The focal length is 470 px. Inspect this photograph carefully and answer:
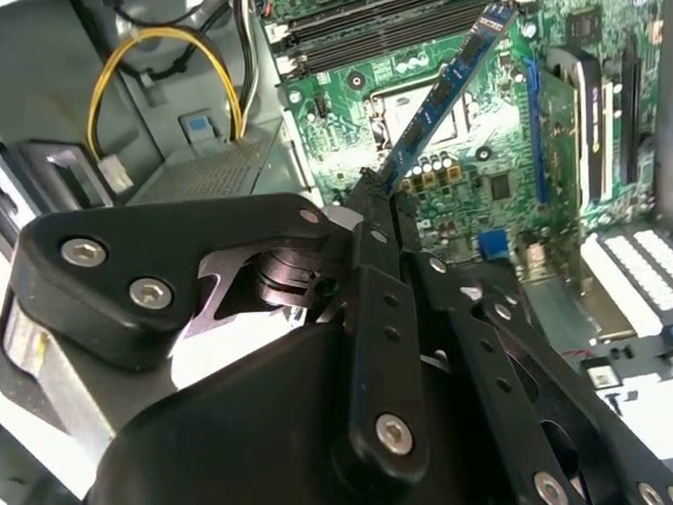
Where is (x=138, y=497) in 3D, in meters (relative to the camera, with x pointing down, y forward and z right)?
(0.026, 0.051, -0.021)

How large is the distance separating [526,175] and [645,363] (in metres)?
0.15

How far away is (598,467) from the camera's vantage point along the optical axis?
0.275ft

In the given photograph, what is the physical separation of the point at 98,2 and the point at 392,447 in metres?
0.33

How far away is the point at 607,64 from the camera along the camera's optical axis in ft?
0.96

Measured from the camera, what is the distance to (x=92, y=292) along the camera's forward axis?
2.70 inches

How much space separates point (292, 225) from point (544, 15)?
0.26 m

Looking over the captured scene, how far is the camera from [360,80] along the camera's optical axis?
0.31 m

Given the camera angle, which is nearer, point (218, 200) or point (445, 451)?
point (445, 451)

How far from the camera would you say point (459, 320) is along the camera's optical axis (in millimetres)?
97

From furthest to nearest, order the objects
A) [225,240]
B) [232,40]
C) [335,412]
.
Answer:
1. [232,40]
2. [225,240]
3. [335,412]

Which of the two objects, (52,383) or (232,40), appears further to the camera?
(232,40)

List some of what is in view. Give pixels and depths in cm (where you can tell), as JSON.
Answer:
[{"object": "ram", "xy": [447, 90]}, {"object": "motherboard", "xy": [333, 111], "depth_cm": 32.0}]

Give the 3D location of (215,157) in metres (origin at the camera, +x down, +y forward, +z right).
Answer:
(-0.062, 0.303, -0.078)

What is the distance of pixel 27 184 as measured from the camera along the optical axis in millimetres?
196

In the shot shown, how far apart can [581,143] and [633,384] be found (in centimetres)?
13.1

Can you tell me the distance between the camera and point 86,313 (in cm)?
6.8

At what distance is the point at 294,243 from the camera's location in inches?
4.21
